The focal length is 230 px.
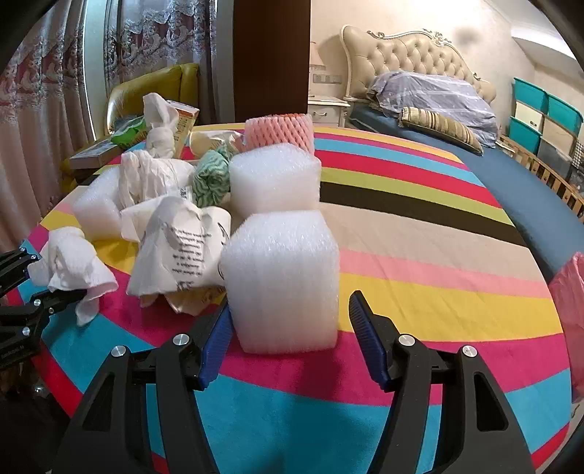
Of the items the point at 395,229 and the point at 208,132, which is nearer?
the point at 395,229

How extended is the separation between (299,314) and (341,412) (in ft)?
0.188

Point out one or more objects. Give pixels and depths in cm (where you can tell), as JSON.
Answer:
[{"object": "tufted headboard", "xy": [412, 55]}, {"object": "white foam block", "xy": [283, 281], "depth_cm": 9.5}, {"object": "pink foam net sleeve", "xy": [279, 128]}, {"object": "yellow chair", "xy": [153, 88], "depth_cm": 109.5}, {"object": "crumpled printed plastic bag", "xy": [183, 252], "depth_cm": 11.4}, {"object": "green zigzag cloth", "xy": [210, 181], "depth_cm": 18.4}]

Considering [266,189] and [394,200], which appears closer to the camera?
[266,189]

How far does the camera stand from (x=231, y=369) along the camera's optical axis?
0.104 metres

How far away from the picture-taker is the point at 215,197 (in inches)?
7.76

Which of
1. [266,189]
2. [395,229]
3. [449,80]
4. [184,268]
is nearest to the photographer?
[184,268]

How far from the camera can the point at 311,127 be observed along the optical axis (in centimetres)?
23.7

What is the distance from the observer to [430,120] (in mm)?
986

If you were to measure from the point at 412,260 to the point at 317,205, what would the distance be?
96 millimetres

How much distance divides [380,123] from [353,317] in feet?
5.006

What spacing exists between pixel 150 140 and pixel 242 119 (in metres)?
0.647

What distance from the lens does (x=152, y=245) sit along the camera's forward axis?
11.1cm

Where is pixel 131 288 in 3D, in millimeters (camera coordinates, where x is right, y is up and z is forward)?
(-102, -30, 112)

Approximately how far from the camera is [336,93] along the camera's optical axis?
167.8 cm

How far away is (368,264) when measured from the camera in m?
0.159

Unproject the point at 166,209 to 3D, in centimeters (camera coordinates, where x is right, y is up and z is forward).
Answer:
(-7.5, 1.9, 11.7)

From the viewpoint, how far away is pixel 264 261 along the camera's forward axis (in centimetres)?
9.4
